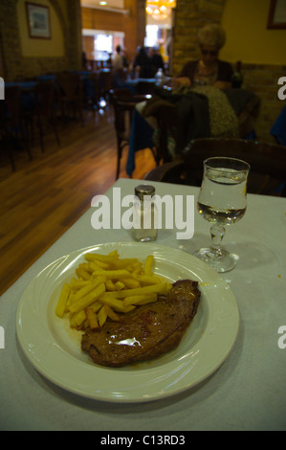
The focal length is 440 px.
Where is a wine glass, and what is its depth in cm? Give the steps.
Location: (222, 206)
Endpoints: (216, 270), (227, 157)
Span in the image = sqrt((227 - 216)^2 + (270 - 157)^2) = 114 px
Real span: about 15.8 cm
Depth = focal length * real span / span in the image = 440 * 15.8 / 114 = 61.0 cm
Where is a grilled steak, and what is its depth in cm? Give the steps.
Location: (144, 328)
Endpoints: (92, 358), (199, 298)
Span in the image = sqrt((199 - 92)^2 + (358 - 298)^2) = 123 px
Real span: about 13.2 cm
Depth = focal length * real span / span in the image = 440 * 13.2 / 123 = 47.2 cm
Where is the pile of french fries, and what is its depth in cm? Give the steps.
Location: (108, 289)
Endpoints: (55, 308), (153, 273)
Span in the image = sqrt((153 - 55)^2 + (308 - 273)^2) = 104 px
Real span: about 12.1 cm
Depth = focal length * real span / span in the image = 440 * 12.1 / 104 = 51.2 cm
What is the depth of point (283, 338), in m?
0.51
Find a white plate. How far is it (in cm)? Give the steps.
Location: (137, 376)
Endpoints: (18, 336), (238, 325)
Span in the image = sqrt((238 - 18)^2 + (336 - 325)^2) = 220 px
Real span: about 23.4 cm
Depth = focal length * real span / span in the image = 440 * 23.4 / 220 = 46.8 cm
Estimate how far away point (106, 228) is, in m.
0.72
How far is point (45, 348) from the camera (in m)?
0.46
